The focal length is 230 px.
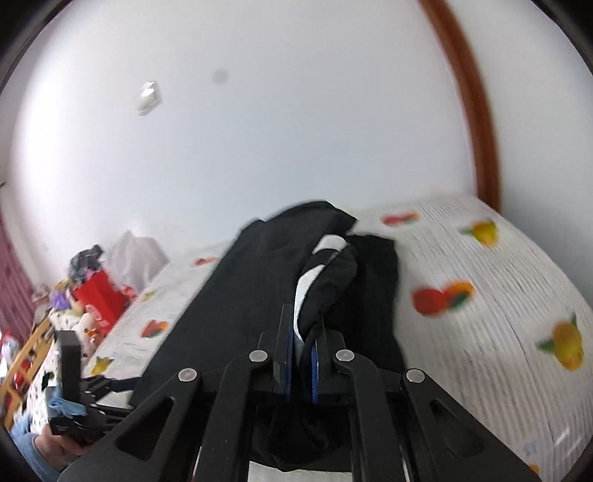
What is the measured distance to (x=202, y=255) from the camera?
59.7 centimetres

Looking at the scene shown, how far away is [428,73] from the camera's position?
387mm

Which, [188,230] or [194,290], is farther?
[188,230]

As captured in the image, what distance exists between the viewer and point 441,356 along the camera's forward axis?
167 mm

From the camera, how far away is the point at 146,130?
20.47 inches

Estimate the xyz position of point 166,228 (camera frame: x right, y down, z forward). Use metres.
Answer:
(-0.437, -0.065, 0.666)

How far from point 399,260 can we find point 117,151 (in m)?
0.878

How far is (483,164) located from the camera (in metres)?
0.403

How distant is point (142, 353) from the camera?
31.2 cm

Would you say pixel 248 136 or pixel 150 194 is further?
pixel 150 194

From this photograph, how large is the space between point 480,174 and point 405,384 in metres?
0.613

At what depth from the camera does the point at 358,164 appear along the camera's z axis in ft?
1.728

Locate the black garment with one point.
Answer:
(259, 297)

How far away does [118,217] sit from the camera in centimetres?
66.7

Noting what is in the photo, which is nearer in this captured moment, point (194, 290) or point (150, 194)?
point (194, 290)

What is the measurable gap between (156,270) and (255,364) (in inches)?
31.45

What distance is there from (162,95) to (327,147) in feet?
1.675

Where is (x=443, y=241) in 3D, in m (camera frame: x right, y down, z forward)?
(0.226, -0.012, 0.309)
